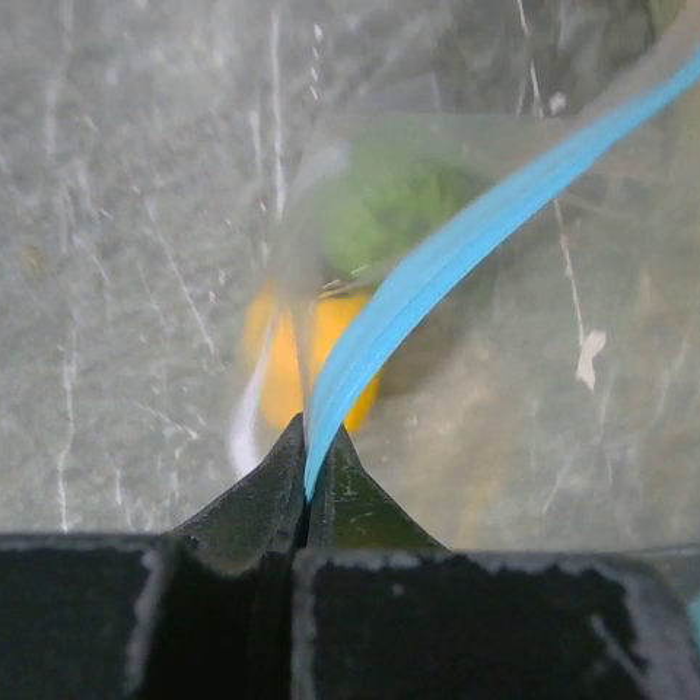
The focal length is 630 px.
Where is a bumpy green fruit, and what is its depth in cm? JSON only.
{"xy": [397, 196], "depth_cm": 34.0}
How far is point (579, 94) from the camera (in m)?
0.309
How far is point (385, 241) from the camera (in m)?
0.345
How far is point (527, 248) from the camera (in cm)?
33.4
